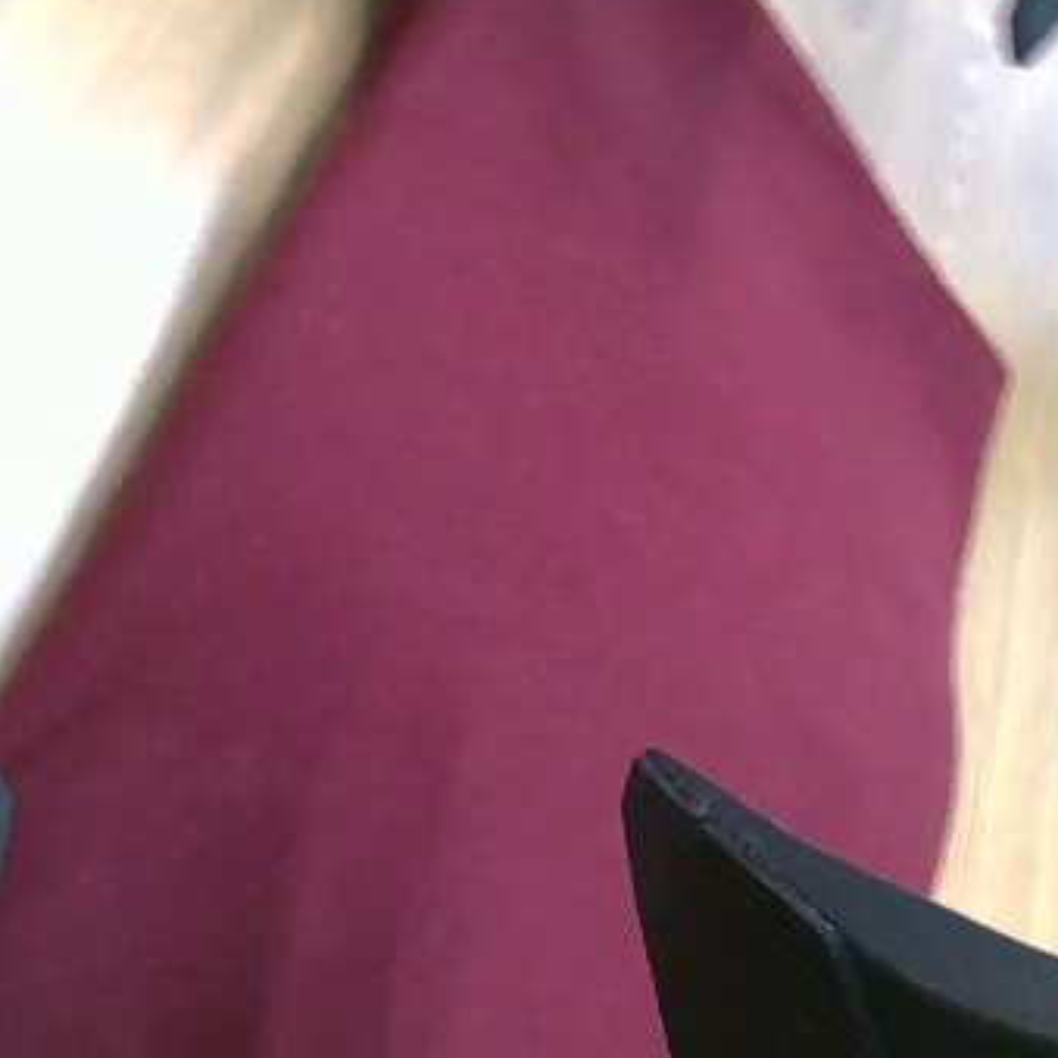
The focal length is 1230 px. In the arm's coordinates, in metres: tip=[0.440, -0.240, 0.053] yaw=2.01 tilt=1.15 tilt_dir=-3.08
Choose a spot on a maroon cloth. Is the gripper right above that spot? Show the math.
Maroon cloth: at (572, 450)
Where the gripper would land: (178, 779)
Offset right in the picture: about 0.087 m
Offset up in the picture: about 0.063 m
Picture right, in the arm's axes = (cos(yaw), sin(yaw)) = (cos(2.01), sin(2.01)) = (-0.425, 0.905)
Picture up, in the arm's axes = (-sin(yaw), cos(yaw)) = (-0.905, -0.425)
Move = offset right * picture right + offset up * picture up = 0.087 * (-0.425, 0.905) + 0.063 * (-0.905, -0.425) = (-0.094, 0.052) m
Target = tip + move = (0.440, -0.240) + (-0.094, 0.052) = (0.346, -0.188) m
Length of the move = sqrt((-0.094)^2 + 0.052^2) = 0.107 m
Lined up (within 0.02 m)? 0.107 >= 0.02, so no
